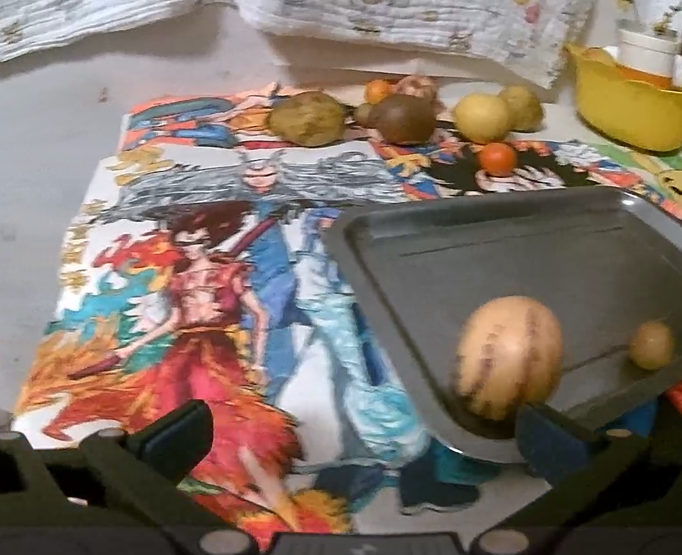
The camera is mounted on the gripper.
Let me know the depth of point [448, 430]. 182 millimeters
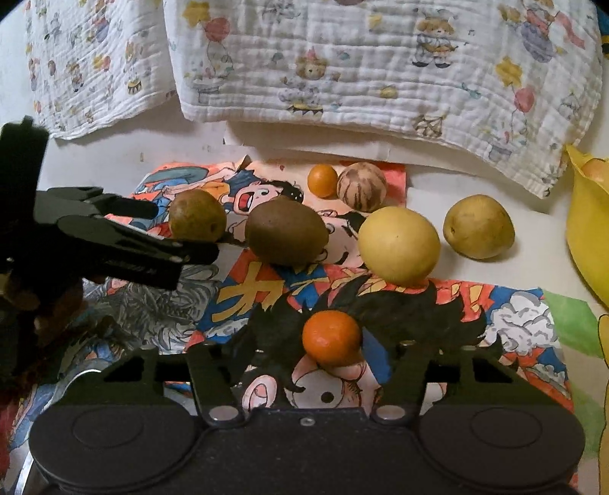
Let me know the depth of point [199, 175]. 361 millimeters
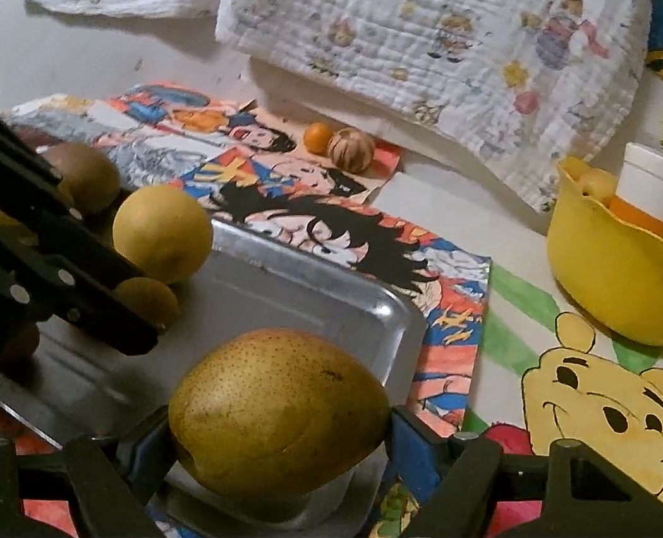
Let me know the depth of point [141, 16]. 589 millimeters
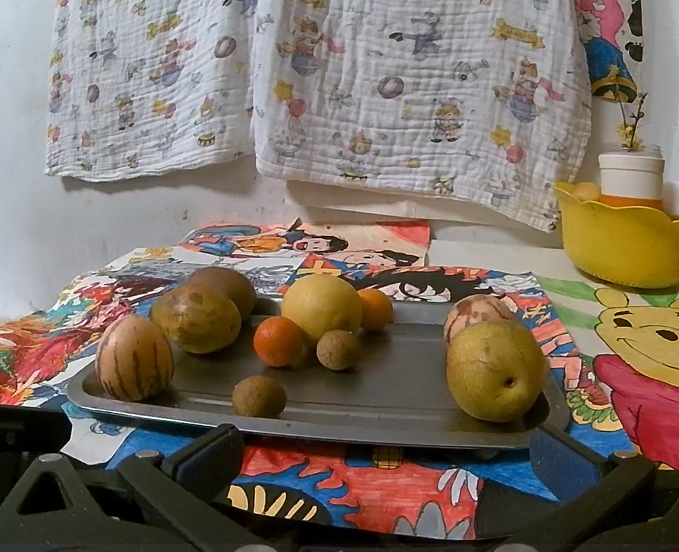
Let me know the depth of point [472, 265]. 526 millimeters
